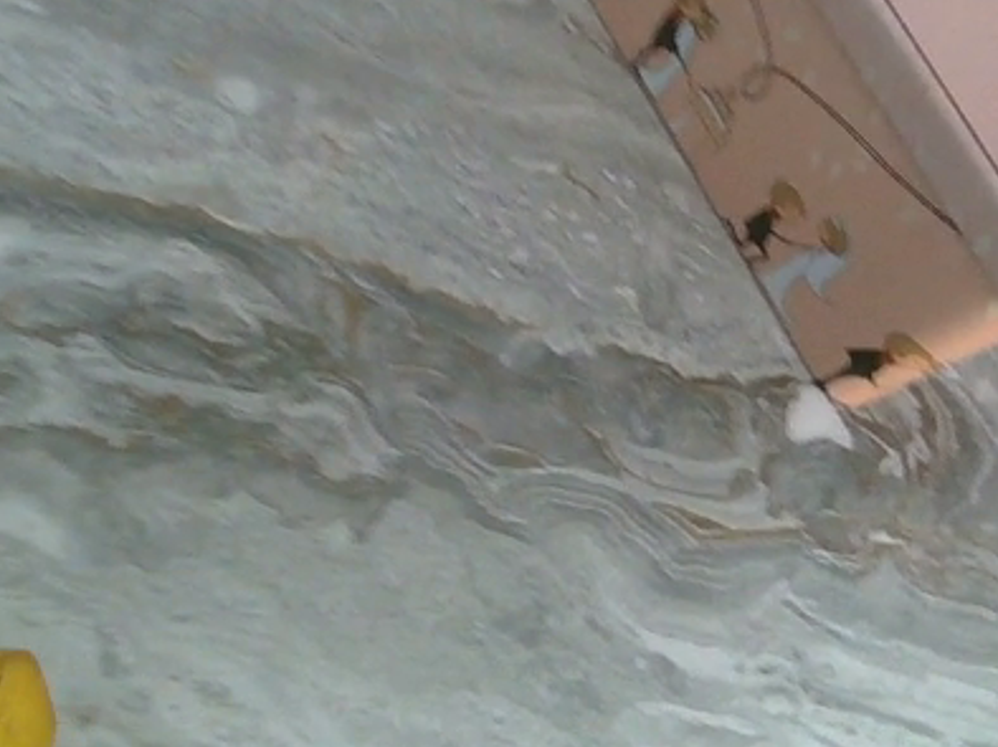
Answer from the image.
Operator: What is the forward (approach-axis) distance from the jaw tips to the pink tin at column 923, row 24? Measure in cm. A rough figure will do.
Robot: Around 16 cm to go.
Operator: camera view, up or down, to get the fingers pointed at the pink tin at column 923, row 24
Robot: Move the hand up.
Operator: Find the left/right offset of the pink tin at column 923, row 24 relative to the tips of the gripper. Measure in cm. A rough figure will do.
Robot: 9 cm to the right or so.
